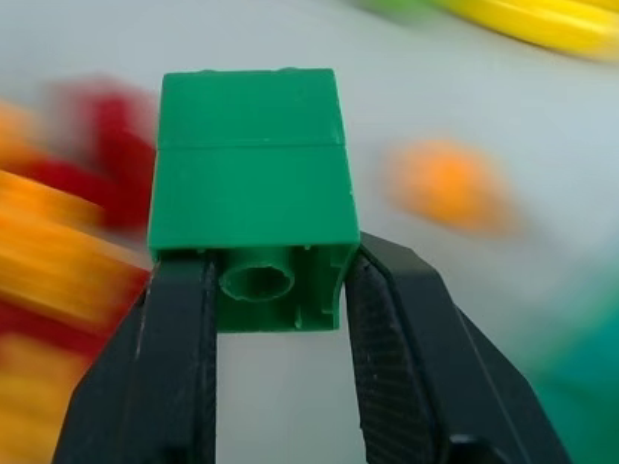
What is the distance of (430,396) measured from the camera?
0.209 ft

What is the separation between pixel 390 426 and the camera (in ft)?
0.239

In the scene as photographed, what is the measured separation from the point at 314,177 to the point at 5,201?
0.125m

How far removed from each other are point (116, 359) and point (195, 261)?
22 millimetres

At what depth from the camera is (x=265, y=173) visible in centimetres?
9.4

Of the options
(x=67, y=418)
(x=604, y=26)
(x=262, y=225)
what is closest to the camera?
(x=67, y=418)

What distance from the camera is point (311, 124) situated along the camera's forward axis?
0.102 metres

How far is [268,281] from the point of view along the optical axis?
0.100 metres

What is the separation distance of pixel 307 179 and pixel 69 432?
52 millimetres

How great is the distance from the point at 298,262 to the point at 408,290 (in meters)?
0.023

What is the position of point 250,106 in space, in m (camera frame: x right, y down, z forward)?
(-0.010, -0.022, 0.103)

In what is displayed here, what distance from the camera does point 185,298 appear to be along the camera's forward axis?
0.245 ft

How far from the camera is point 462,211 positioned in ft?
0.871

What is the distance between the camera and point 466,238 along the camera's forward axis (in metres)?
0.259

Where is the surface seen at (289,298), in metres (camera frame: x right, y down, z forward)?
(-0.004, 0.012, 0.104)

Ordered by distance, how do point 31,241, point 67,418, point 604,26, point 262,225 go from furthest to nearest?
point 604,26
point 31,241
point 262,225
point 67,418

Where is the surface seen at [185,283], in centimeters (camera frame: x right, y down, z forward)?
(-1.7, 0.7, 7.9)

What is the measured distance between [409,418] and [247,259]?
1.30 inches

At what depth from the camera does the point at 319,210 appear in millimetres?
90

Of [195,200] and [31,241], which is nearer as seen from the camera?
[195,200]

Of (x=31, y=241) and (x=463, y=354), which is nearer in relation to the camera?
(x=463, y=354)

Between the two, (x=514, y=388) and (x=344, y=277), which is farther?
(x=344, y=277)
